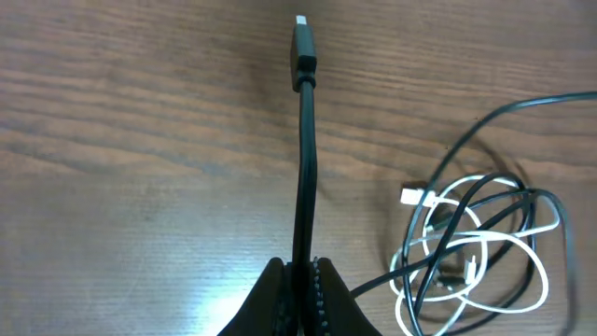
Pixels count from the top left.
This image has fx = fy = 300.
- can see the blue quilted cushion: no
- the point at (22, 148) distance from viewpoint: 213 mm
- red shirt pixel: not in the image
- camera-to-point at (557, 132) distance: 295 mm
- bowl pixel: not in this picture
